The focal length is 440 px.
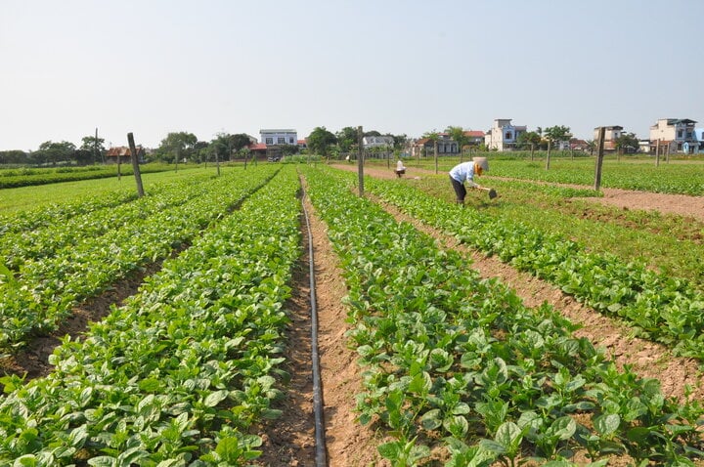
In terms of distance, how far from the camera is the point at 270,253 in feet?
26.9

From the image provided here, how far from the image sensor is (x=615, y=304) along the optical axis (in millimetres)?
5051

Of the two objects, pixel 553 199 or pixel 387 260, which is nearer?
pixel 387 260

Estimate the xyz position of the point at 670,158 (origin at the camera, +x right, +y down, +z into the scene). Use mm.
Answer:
(33229, -7810, 46188)

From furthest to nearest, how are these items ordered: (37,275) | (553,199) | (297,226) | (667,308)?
(553,199) → (297,226) → (37,275) → (667,308)

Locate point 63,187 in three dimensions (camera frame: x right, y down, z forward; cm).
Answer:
(-2062, -332, 3158)

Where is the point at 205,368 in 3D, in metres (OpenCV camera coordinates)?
(-1.31, 1.22, 3.98)

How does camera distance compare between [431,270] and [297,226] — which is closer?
[431,270]

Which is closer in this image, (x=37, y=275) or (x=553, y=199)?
(x=37, y=275)

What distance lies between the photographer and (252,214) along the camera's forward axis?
12.4 meters

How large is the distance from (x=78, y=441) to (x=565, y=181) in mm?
21629

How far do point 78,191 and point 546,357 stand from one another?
2797 centimetres

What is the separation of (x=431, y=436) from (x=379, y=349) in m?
1.41

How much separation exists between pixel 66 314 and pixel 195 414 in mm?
3631

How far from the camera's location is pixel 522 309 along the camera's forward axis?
4754 mm

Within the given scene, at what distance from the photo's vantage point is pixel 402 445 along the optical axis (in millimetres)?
2895

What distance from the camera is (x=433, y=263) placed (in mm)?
6703

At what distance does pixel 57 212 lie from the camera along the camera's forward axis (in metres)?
15.2

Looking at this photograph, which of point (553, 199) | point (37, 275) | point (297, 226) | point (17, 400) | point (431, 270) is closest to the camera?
point (17, 400)

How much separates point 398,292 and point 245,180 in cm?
2334

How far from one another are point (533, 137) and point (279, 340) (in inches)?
2816

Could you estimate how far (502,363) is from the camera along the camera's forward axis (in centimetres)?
355

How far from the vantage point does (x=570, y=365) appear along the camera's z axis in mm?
3945
